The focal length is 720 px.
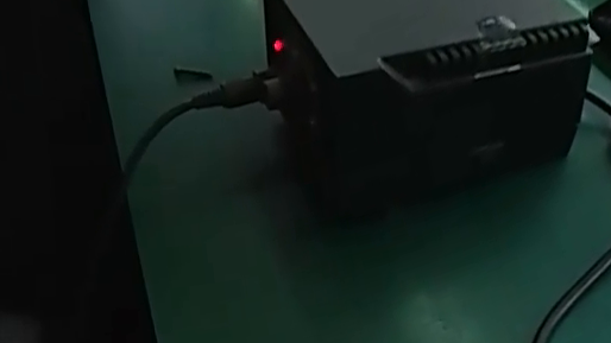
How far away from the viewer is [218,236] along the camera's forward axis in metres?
0.438

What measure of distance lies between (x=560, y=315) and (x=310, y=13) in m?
0.207

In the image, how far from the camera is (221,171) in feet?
1.369

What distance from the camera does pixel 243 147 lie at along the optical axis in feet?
1.347

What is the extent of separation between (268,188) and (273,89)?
7.5cm

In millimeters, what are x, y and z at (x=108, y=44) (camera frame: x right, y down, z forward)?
(-251, -164, 960)

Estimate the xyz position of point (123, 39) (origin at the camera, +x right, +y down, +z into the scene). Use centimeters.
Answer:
(-22.7, -16.5, 93.2)

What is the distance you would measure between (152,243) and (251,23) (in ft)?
0.864

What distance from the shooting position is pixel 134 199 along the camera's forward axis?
0.414 meters

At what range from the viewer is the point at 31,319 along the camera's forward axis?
0.755 m

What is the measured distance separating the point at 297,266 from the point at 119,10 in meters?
0.552

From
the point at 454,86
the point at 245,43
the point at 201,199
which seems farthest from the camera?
the point at 245,43

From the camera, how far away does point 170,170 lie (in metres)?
0.411

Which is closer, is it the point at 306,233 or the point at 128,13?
the point at 306,233

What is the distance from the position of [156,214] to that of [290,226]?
0.255 ft

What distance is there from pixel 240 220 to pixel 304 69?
0.124 meters

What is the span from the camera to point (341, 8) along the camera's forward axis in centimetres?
40.6

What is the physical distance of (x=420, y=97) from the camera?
12.70 inches

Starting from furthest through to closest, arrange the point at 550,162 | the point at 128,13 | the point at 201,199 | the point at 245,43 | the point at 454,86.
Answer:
the point at 128,13 > the point at 245,43 > the point at 201,199 > the point at 550,162 > the point at 454,86

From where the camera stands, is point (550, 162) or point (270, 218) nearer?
point (550, 162)

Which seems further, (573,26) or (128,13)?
(128,13)

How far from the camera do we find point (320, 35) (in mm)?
415

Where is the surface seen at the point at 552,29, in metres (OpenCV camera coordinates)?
(0.116, -0.067, 0.330)
